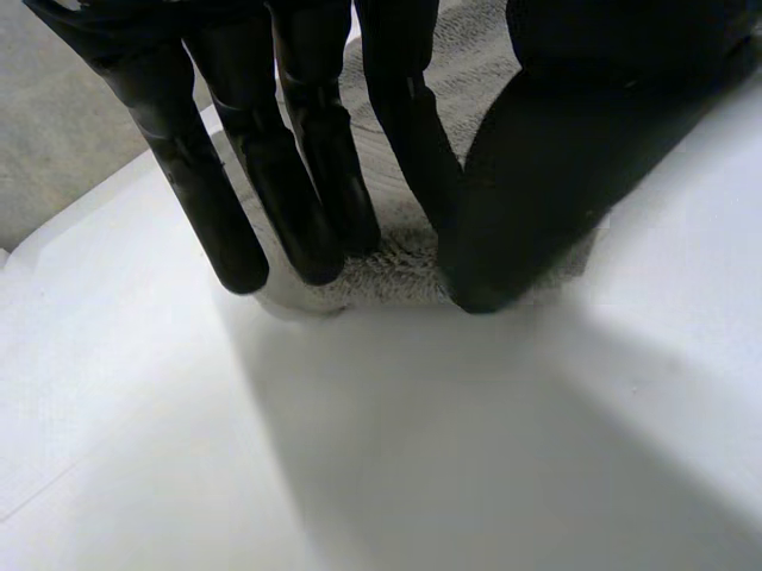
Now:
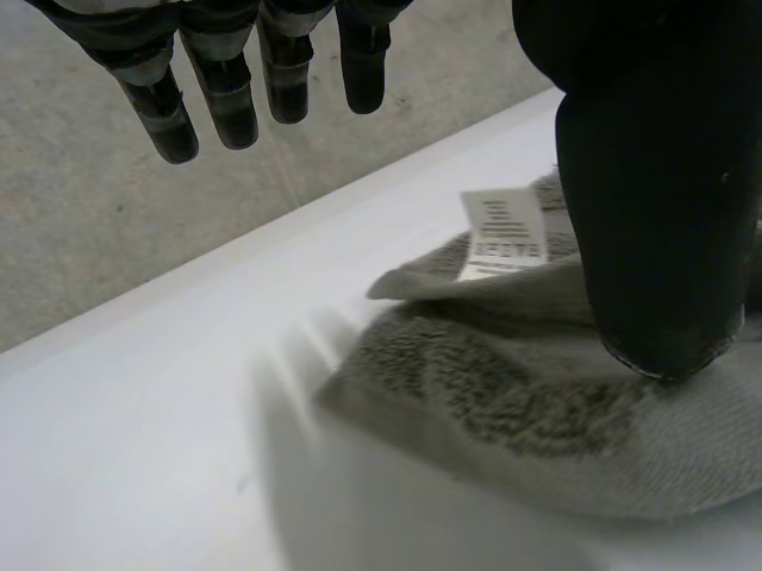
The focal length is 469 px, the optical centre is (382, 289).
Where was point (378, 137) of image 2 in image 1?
out of view
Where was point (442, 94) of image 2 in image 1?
out of view
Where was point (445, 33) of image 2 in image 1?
out of view
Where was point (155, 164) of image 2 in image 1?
out of view
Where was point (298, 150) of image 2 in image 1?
out of view
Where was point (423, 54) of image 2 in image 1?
out of view
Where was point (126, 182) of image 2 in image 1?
out of view
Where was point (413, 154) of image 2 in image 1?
out of view
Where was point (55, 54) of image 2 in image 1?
out of view
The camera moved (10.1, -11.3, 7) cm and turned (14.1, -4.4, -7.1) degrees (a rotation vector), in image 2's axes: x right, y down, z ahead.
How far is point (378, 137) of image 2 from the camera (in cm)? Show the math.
Match in image 1: out of view, so can't triangulate
Depth by eye ≈ 67.0 cm
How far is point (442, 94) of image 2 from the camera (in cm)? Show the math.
Match in image 1: out of view, so can't triangulate
Depth by eye ≈ 68.8 cm
